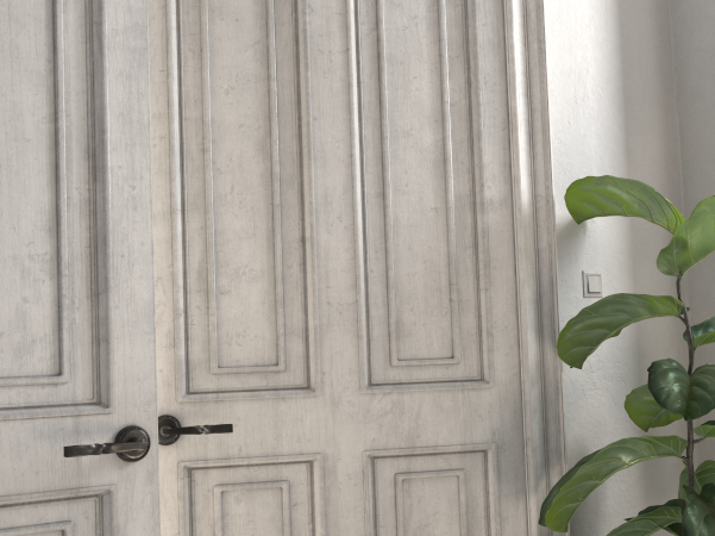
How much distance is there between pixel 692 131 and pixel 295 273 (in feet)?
4.60

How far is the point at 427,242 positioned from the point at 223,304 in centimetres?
59

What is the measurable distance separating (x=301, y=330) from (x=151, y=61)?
0.83 metres

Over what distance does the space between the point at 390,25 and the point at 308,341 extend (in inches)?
36.4

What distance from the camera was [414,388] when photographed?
2.90m

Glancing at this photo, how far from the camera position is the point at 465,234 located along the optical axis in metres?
2.99

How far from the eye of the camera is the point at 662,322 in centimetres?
328

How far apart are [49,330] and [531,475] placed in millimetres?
1381

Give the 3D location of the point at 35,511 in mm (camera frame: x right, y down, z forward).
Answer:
(-675, 511, 2241)

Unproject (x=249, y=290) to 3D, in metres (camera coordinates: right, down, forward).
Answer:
(-0.29, 0.06, 2.88)

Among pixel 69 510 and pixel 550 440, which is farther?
pixel 550 440

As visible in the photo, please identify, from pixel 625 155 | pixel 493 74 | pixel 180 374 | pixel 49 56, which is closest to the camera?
pixel 49 56

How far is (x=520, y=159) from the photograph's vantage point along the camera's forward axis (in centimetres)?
300

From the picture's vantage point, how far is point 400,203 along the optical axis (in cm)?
297

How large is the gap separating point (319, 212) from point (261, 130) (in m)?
0.28

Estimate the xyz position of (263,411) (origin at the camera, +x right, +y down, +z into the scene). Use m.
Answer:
(-0.25, 0.38, 2.83)

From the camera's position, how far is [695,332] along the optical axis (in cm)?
281

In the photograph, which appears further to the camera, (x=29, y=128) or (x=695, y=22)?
(x=695, y=22)

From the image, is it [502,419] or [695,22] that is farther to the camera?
[695,22]

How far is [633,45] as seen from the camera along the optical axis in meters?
3.32

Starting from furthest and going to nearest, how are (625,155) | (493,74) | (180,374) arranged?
(625,155) > (493,74) > (180,374)

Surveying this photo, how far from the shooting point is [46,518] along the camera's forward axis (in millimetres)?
2252

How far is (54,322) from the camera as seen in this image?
2302 mm
